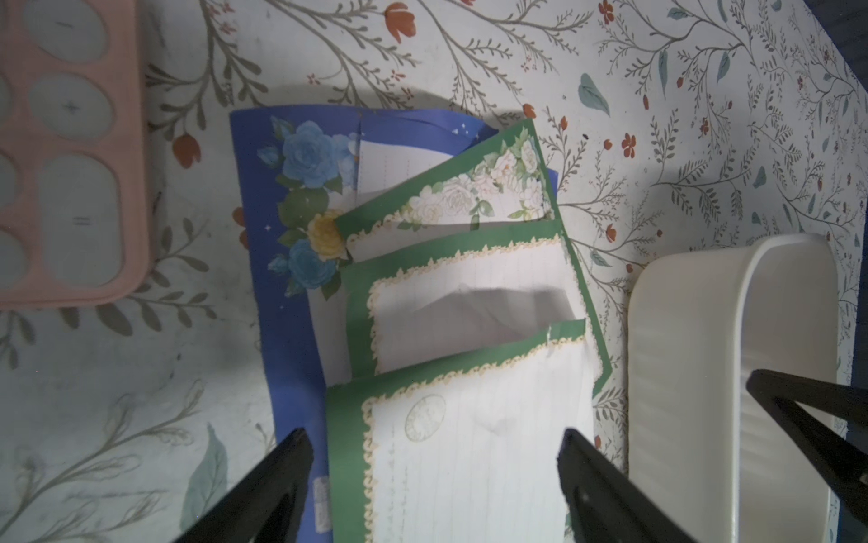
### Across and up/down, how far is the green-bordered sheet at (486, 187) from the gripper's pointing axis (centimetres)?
2.5 cm right, then 5.6 cm up

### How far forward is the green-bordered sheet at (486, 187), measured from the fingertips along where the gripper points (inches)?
roughly 3.2 in

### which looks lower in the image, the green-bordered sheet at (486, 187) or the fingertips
the fingertips

